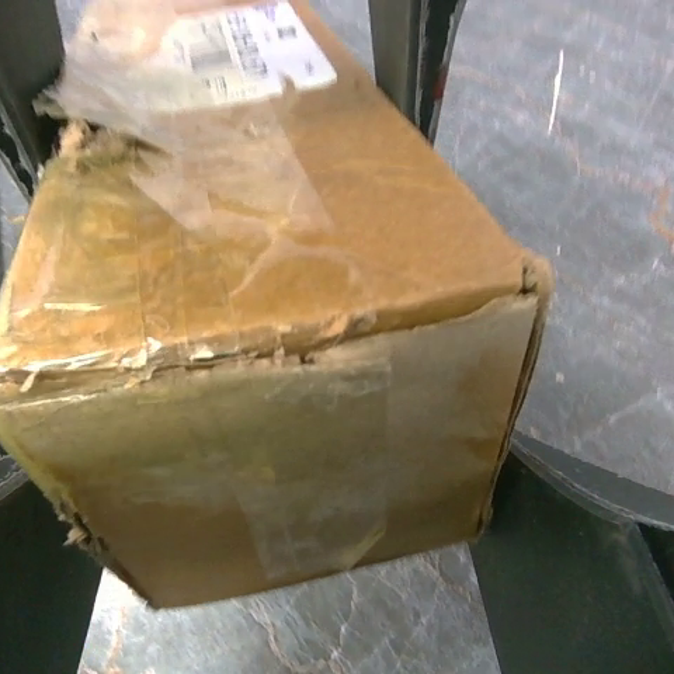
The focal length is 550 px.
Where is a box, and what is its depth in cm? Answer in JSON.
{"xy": [256, 365], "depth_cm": 6.6}
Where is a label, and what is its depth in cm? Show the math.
Location: (243, 49)
Edge pixels: (176, 66), (315, 41)
Size in pixels = √((315 - 176)² + (66 - 41)²) = 141 px
Actual size ≈ 3.6 cm
Distance = focal length · actual size / size in pixels = 550 · 3.6 / 141 = 14.0 cm
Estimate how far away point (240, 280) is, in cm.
7.3
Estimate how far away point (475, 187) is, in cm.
26.7
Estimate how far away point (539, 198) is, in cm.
25.7
